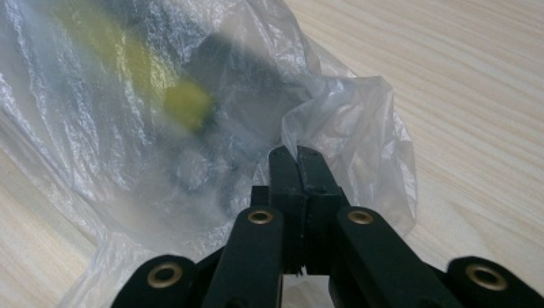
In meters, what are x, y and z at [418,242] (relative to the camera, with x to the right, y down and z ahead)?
(0.080, 0.048, 0.163)

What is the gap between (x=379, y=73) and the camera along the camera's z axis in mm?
208

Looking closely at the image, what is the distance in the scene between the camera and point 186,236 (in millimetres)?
165

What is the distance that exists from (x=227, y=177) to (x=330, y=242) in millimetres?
104

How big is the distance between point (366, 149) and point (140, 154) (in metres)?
0.139

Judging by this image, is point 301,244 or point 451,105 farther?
point 451,105

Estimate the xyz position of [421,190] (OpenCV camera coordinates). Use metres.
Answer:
(0.088, 0.022, 0.175)

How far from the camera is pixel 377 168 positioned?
0.578 feet

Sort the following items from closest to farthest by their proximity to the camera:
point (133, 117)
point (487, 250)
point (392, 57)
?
point (487, 250)
point (133, 117)
point (392, 57)

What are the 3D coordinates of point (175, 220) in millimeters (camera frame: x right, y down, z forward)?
(-56, 38, 169)

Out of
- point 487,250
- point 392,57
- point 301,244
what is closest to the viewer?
point 301,244

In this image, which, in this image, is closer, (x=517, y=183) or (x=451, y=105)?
(x=517, y=183)

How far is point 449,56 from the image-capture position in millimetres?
214

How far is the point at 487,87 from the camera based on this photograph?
0.203 metres

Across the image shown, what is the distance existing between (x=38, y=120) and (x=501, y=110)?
0.302 m

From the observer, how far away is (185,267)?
6.0 centimetres

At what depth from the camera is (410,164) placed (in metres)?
0.179

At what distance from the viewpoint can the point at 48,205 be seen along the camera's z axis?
175mm

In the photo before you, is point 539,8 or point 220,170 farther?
point 539,8

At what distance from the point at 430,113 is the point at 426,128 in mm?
12

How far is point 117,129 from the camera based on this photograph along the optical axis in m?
0.185

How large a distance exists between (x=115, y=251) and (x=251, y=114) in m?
0.110

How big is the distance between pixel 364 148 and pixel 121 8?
18.6 centimetres
